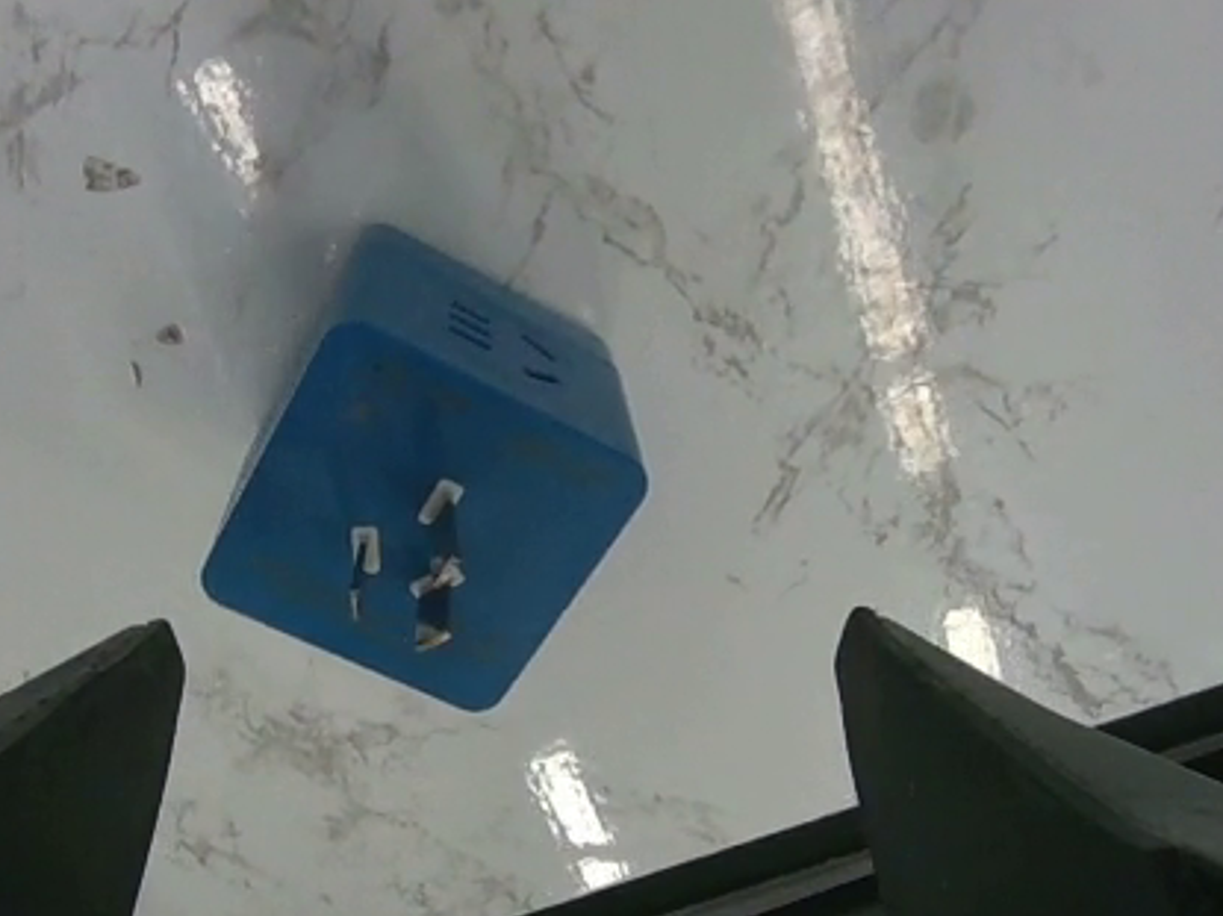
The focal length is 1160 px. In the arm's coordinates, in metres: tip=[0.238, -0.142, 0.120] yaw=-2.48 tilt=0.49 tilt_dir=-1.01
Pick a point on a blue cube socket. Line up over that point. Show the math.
Blue cube socket: at (446, 475)
Going straight down, the gripper lands at: (493, 495)
Offset right in the image ≈ -0.008 m
Offset up in the image ≈ 0.004 m
Image right, in the arm's axes = (cos(yaw), sin(yaw)) = (cos(-2.48), sin(-2.48)) = (-0.789, -0.614)
Image up, in the arm's axes = (-sin(yaw), cos(yaw)) = (0.614, -0.789)
Move = offset right * image right + offset up * image up = -0.008 * (-0.789, -0.614) + 0.004 * (0.614, -0.789) = (0.009, 0.002) m
Target = tip + move = (0.238, -0.142) + (0.009, 0.002) = (0.247, -0.140) m
Distance to move = sqrt(0.009^2 + 0.002^2) = 0.009 m
Lined up before the move (within 0.02 m)? 0.009 < 0.02, so yes
